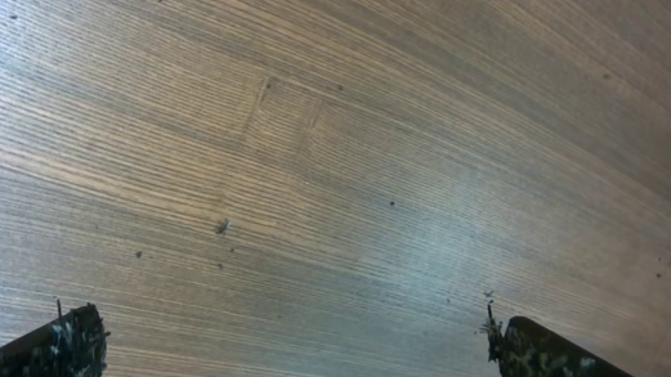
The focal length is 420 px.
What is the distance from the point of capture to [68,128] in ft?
0.694

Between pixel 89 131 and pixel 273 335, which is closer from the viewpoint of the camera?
pixel 89 131

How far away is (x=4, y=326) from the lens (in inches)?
8.55

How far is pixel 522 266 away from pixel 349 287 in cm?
15.5

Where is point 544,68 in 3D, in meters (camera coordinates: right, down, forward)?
(0.156, -0.090, 0.322)

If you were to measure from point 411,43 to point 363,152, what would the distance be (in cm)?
7.8

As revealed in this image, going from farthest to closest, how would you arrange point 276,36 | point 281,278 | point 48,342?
1. point 281,278
2. point 276,36
3. point 48,342

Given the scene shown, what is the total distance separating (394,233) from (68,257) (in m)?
0.206

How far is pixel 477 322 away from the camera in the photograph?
34.7 cm

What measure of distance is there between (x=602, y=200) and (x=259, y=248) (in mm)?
301

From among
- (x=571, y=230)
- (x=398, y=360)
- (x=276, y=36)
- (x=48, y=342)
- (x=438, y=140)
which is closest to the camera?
(x=48, y=342)

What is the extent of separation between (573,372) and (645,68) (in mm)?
384

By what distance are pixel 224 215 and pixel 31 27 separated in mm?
140

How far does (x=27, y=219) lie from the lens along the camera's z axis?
0.695 feet

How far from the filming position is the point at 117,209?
0.749 feet

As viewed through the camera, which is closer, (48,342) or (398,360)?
(48,342)

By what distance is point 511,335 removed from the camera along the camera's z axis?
0.312ft

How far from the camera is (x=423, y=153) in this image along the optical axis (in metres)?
0.297

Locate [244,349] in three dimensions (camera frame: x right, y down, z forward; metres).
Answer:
(-0.061, 0.107, 0.274)

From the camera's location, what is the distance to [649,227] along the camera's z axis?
1.328 feet

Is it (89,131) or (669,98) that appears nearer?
(89,131)

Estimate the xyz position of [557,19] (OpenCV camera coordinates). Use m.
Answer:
(0.164, -0.125, 0.318)

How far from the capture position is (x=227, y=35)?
233mm
